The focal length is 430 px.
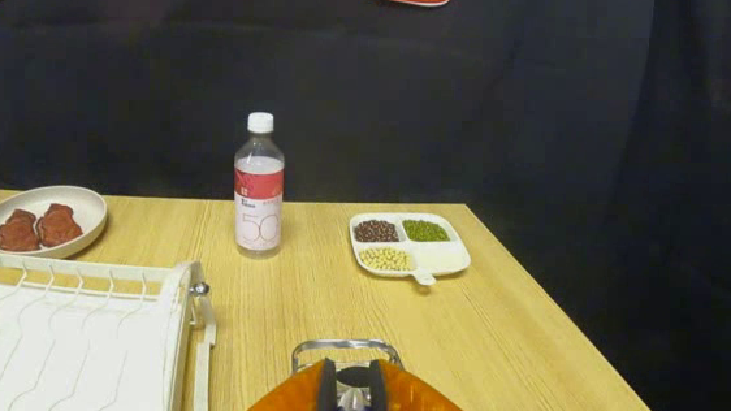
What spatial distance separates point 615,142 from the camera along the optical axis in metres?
0.733

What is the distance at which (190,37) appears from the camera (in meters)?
0.580

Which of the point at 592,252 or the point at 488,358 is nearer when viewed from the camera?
the point at 488,358

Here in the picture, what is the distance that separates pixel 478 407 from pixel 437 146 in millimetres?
543

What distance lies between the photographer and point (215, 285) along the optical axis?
447mm

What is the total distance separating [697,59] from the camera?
54.8 cm

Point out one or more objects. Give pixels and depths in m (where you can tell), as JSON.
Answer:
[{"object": "white wire dish rack", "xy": [25, 350]}, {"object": "basket", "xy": [345, 347]}, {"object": "water bottle", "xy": [259, 186]}, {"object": "wooden table", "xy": [532, 355], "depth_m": 0.385}]

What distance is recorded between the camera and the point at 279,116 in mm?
674

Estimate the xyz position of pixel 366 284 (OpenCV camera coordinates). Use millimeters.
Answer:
(1, 106, 490)

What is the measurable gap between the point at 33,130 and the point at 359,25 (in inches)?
24.50

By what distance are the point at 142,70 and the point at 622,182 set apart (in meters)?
0.941

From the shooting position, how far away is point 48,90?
56.2 cm

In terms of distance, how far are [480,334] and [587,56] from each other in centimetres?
61.0

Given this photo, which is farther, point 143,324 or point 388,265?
point 388,265

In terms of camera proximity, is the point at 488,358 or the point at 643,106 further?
the point at 643,106

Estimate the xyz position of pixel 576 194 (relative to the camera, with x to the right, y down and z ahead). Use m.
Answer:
(0.433, -0.022, 0.796)

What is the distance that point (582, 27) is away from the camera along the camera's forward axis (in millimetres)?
649

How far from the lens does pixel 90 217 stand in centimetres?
50.0
